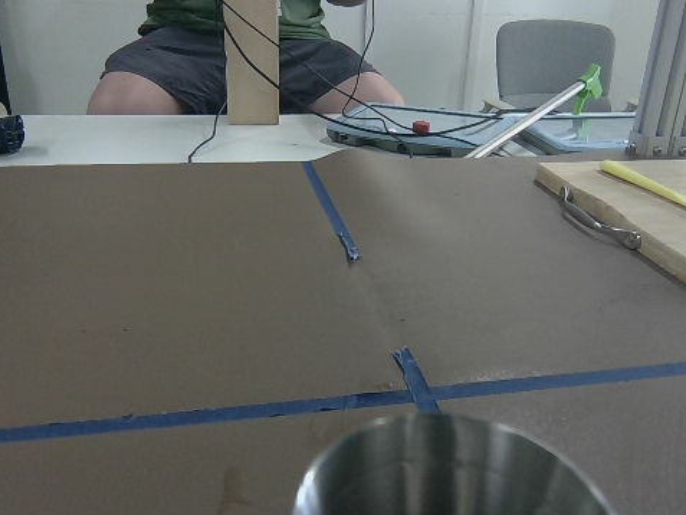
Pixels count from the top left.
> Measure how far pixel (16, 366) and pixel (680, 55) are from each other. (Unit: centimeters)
65
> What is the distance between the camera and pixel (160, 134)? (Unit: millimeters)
1178
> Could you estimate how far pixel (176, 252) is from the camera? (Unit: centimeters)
47
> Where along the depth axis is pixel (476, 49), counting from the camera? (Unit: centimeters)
269
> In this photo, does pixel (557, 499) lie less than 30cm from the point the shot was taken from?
Yes.
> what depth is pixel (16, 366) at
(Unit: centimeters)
34
